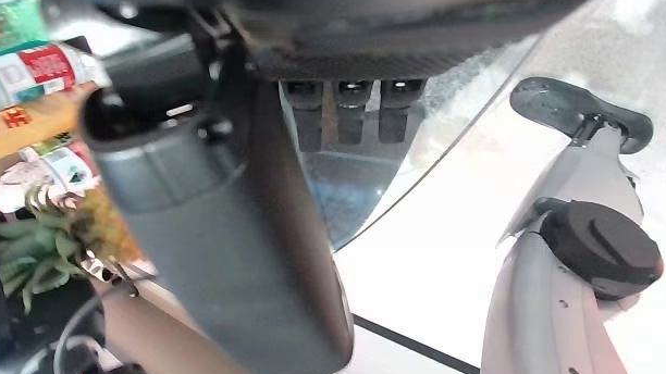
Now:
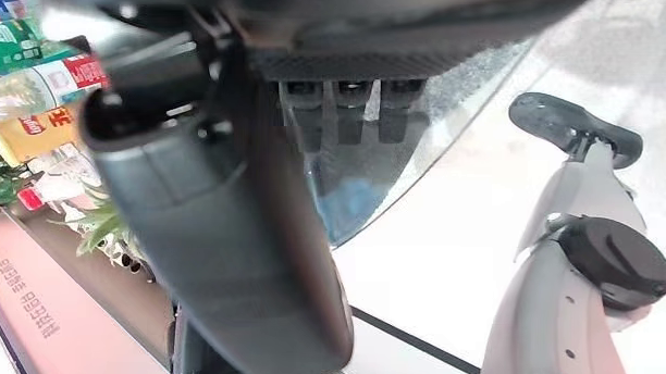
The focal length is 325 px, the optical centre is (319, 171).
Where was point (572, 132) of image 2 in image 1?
[580, 116]
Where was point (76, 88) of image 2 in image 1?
[34, 84]
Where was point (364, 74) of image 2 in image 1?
on the gripper
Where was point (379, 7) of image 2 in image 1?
on the gripper
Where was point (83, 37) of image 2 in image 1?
on the gripper
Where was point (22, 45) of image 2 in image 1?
out of view
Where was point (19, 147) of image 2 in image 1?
out of view
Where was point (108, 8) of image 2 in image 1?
on the gripper
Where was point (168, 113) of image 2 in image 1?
on the gripper
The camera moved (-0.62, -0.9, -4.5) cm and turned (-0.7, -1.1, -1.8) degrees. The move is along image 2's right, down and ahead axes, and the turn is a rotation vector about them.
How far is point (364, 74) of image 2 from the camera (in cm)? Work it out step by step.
In image 1: it moves with the camera, so can't triangulate
Estimated depth ≈ 7.9 cm
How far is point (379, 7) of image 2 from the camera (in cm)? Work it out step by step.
In image 1: it moves with the camera, so can't triangulate
Estimated depth ≈ 4.8 cm
